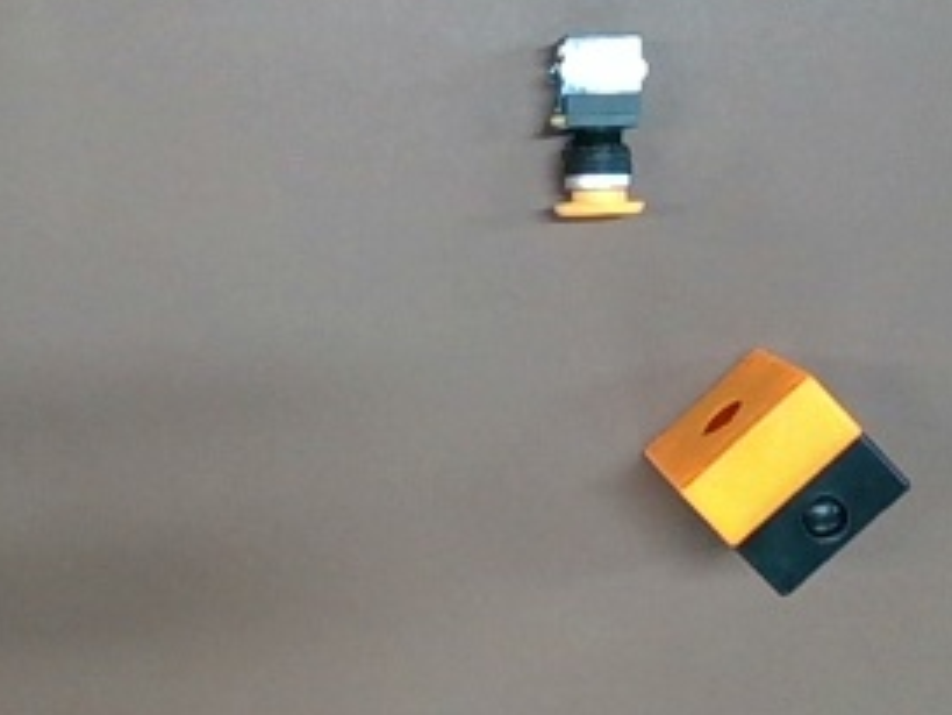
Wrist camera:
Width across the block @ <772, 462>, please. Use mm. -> The span of the block @ <772, 462> from edge to edge is 88 mm.
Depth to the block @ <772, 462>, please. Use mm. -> The camera sees the block @ <772, 462> at a depth of 555 mm.
